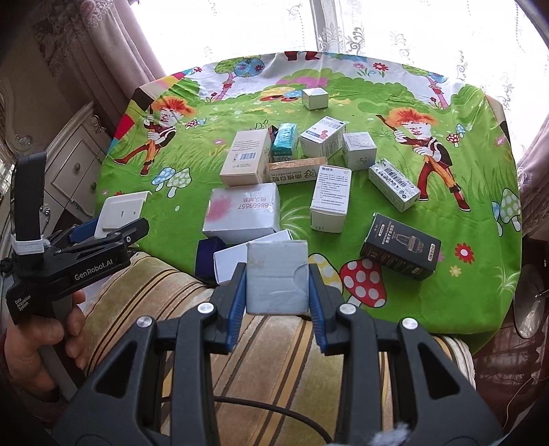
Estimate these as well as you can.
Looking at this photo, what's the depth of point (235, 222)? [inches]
9.4
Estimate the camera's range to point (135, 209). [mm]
183
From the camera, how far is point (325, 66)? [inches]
18.5
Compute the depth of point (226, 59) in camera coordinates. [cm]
59.6
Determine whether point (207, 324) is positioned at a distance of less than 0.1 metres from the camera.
Yes.
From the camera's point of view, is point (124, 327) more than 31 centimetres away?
No.
